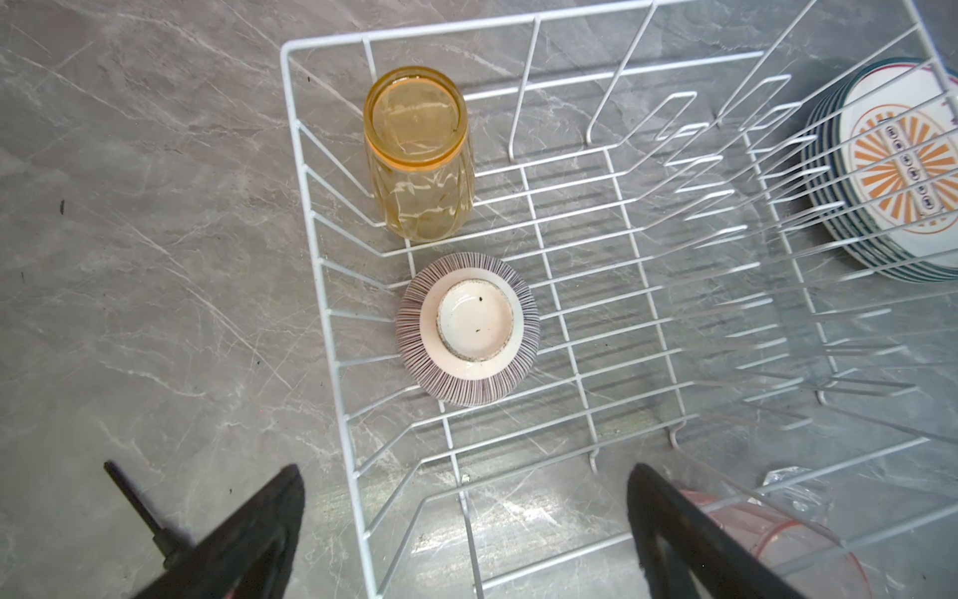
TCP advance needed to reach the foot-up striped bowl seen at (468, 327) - 12.2 centimeters.
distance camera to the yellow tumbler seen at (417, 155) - 19.5 centimeters.
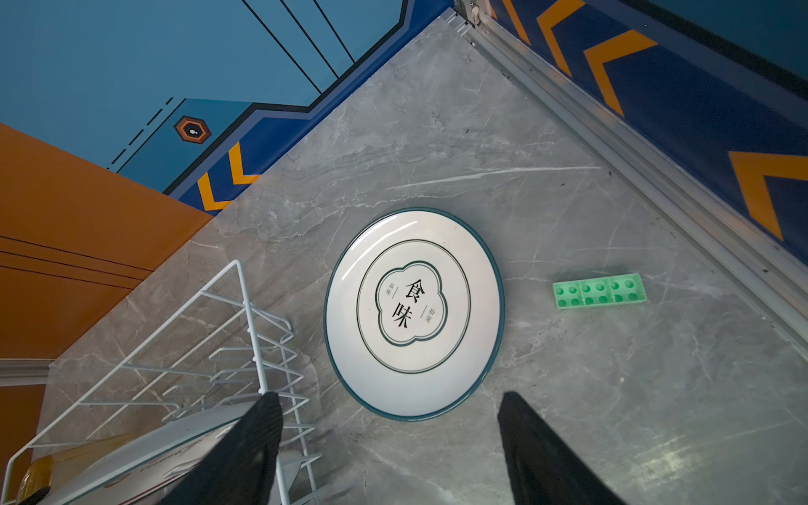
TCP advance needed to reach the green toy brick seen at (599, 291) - 12.4 centimeters.
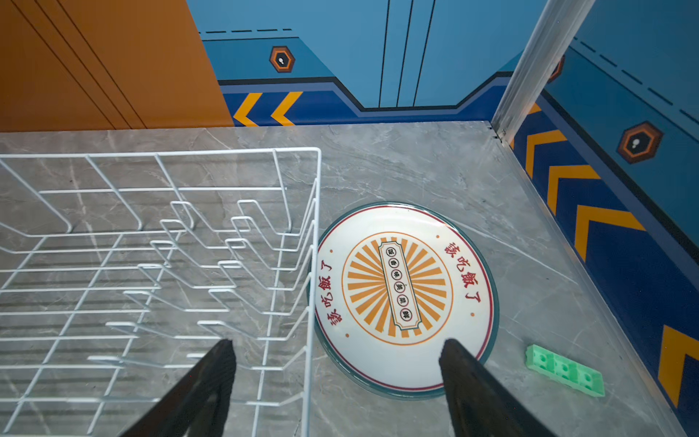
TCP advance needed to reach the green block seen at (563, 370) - 8.9 centimeters.
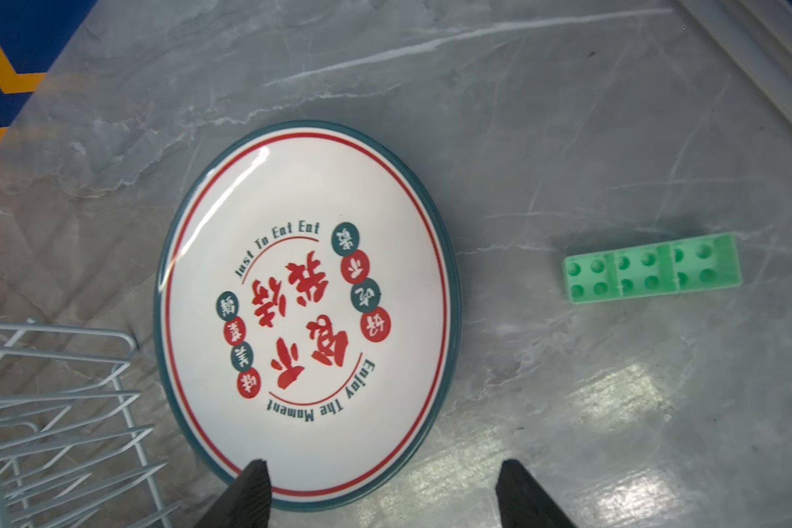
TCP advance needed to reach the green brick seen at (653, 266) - 6.4 centimeters.
